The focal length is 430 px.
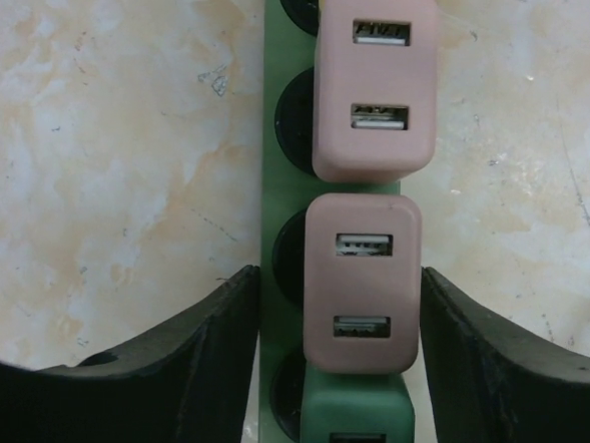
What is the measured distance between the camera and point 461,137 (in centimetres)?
16.3

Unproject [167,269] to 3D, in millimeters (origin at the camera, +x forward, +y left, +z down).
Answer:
(174, 49, 19)

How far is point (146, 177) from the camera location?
17.4 cm

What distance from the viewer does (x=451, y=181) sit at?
0.164 metres

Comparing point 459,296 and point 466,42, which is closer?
point 459,296

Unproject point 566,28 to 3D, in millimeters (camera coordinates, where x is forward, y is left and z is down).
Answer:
(159, -107, -76)

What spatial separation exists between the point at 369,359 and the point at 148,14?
0.153m

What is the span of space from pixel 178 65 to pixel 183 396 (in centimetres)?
13.5

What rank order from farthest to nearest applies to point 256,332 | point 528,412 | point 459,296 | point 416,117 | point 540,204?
point 540,204 → point 256,332 → point 459,296 → point 416,117 → point 528,412

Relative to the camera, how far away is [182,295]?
6.86 inches

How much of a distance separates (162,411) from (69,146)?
0.464 ft

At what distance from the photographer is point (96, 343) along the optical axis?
0.582ft

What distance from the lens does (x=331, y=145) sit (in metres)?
0.093

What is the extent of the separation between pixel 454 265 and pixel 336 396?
0.293 ft

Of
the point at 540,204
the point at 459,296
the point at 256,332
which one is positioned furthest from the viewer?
the point at 540,204

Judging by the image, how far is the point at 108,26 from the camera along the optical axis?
0.174 meters

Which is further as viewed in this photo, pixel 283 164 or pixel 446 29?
pixel 446 29

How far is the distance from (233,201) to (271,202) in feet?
0.109

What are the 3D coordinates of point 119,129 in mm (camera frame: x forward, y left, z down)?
(175, 67, -35)

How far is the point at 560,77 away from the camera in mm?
160

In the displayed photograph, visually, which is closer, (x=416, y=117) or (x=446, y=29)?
(x=416, y=117)

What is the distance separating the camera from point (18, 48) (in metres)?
0.177

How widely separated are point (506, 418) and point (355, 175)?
60mm
